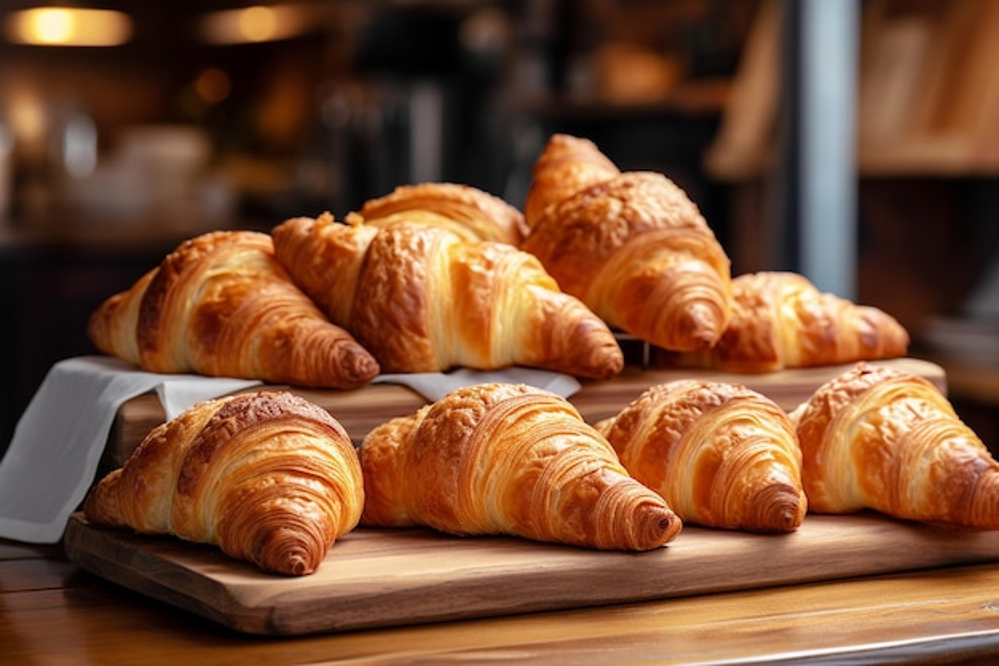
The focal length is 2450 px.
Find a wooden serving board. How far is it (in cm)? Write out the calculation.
Position in the image: (588, 396)
Endpoints: (115, 428), (939, 371)
Span in the image = √((939 - 115)² + (428 - 371)²) = 826 px
Physical span ≈ 33.1 cm
Depth = focal length × physical span / span in the image = 2450 × 33.1 / 826 = 98.2 cm
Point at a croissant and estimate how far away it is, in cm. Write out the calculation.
Position in the image: (444, 301)
Endpoints: (275, 246), (619, 352)
Span in the image = √((619 - 275)² + (352 - 246)²) = 360 px
Physical span ≈ 14.9 cm
Depth = focal length × physical span / span in the image = 2450 × 14.9 / 360 = 101.4 cm
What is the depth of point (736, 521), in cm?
91.6
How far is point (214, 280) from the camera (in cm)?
102.2
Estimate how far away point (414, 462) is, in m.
0.90
